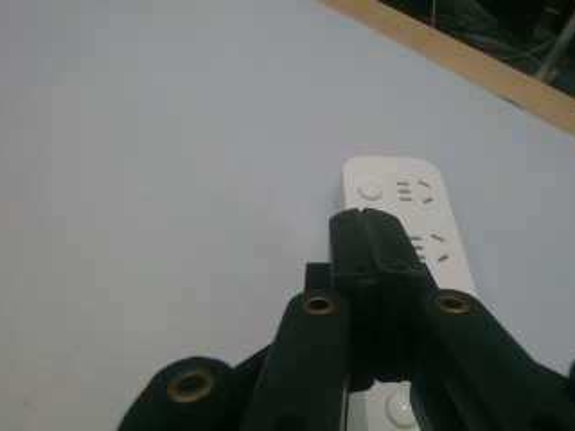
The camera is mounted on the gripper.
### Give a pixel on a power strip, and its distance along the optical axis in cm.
column 396, row 193, 24 cm

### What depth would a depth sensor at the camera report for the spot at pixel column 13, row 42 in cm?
37

